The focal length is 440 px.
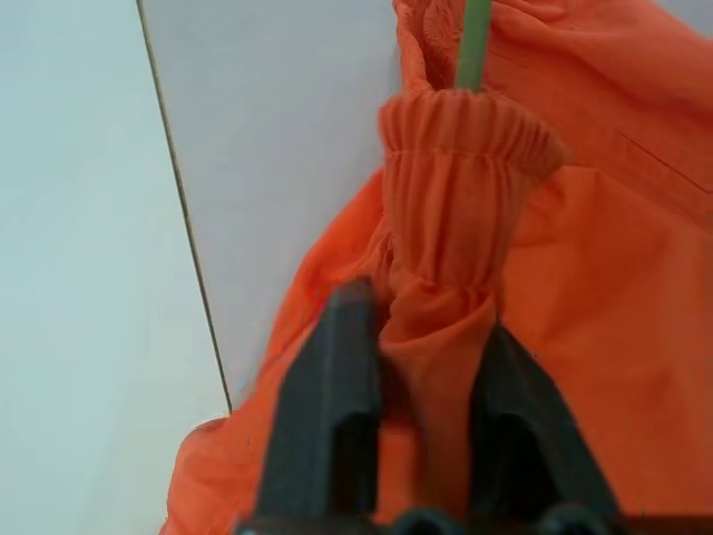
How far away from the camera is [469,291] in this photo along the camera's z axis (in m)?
0.07

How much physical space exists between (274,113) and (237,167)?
0.04 m

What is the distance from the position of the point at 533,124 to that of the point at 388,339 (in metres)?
0.04

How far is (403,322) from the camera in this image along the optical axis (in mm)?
66

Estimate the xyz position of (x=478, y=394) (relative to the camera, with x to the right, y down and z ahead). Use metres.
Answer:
(0.017, 0.018, 0.061)

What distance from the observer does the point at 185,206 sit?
0.29m

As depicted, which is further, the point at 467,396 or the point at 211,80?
the point at 211,80

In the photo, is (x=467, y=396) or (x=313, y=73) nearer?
(x=467, y=396)

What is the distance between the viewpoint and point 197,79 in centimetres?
29.6

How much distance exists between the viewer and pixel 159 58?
1.011 feet

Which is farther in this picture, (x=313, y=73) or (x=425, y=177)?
(x=313, y=73)

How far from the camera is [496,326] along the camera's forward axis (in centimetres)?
6.5

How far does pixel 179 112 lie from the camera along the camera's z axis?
0.980ft

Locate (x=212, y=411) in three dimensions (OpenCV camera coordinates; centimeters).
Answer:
(-9.1, 9.1, 27.7)

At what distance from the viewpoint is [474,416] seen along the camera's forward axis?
62 mm

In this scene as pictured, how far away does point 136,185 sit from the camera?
308 mm

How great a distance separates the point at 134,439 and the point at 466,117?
0.32 m

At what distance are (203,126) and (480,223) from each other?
10.73 inches

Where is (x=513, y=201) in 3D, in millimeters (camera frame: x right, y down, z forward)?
(23, -10, 65)

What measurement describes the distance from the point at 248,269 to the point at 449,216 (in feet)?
0.73
